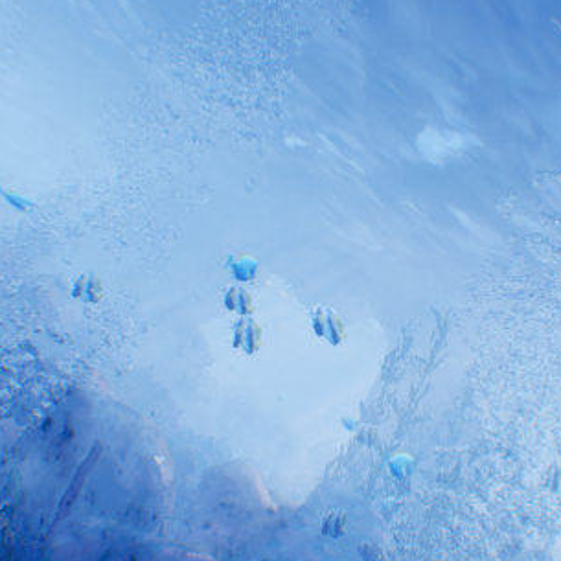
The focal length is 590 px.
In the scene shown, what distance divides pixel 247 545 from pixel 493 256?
1526cm

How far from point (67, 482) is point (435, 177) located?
14.4m

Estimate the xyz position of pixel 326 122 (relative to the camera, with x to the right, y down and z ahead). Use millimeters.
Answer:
(1748, -5604, 20888)

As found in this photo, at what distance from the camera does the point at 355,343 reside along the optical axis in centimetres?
5807

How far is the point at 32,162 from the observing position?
225 ft

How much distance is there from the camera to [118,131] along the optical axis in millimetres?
37445

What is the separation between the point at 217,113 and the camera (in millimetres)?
25894

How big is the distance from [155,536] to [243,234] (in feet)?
83.5

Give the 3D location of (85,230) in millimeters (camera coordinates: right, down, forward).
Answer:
(-10890, -2844, 35848)

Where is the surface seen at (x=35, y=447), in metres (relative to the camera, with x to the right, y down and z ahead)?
(-4.67, 3.28, 12.29)

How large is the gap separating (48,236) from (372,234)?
63.6 feet

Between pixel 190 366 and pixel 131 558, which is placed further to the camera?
pixel 190 366

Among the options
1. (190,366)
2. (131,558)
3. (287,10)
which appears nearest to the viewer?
(131,558)

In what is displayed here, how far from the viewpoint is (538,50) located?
12252 mm

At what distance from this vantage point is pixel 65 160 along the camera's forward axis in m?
56.4

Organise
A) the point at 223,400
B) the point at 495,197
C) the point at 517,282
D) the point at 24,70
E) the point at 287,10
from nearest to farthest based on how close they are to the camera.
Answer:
the point at 287,10 → the point at 495,197 → the point at 517,282 → the point at 24,70 → the point at 223,400

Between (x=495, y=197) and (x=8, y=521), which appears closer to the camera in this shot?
(x=8, y=521)

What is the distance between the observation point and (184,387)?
32382mm

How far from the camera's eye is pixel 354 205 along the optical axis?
1034 inches

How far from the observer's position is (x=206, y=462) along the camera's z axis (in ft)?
75.0

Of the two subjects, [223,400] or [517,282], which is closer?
[517,282]

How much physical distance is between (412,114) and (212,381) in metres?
21.9

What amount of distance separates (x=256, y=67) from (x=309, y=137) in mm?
3520
